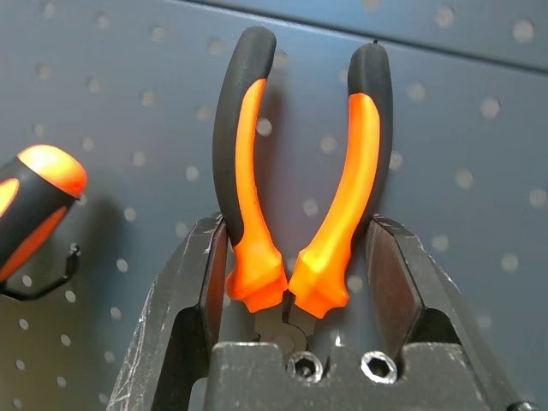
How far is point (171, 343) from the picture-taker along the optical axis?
7.6 cm

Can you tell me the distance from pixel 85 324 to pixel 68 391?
43 millimetres

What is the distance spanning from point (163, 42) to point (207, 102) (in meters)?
0.031

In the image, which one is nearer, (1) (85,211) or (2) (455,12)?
(2) (455,12)

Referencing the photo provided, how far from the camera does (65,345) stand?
0.576ft

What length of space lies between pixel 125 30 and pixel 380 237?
0.135 metres

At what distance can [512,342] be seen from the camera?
128 millimetres

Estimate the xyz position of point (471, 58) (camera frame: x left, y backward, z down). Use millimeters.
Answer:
(-73, -120, -52)

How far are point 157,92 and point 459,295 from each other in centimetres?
13.4

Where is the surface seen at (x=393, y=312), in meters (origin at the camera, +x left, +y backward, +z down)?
(-0.037, -0.101, 0.033)

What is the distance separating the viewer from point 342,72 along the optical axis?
0.129 m

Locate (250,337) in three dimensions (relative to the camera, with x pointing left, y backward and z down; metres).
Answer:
(0.008, -0.152, 0.061)

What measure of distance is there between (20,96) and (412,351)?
0.191 metres

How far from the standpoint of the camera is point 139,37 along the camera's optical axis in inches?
5.62

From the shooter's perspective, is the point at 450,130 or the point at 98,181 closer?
the point at 450,130

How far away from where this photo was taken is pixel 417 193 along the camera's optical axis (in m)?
0.129

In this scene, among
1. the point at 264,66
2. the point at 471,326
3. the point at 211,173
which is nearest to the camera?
the point at 471,326

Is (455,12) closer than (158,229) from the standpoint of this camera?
Yes

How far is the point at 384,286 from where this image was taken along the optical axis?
111 millimetres

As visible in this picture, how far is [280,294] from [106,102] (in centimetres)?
11.3

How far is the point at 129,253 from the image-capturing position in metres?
0.159

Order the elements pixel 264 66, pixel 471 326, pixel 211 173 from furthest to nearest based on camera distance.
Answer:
pixel 211 173 → pixel 264 66 → pixel 471 326

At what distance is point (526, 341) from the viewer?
0.127 metres
